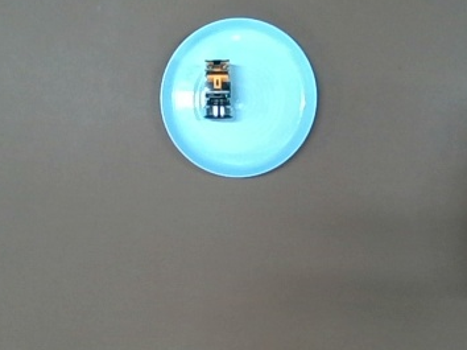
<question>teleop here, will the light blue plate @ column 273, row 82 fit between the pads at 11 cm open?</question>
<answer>No.</answer>
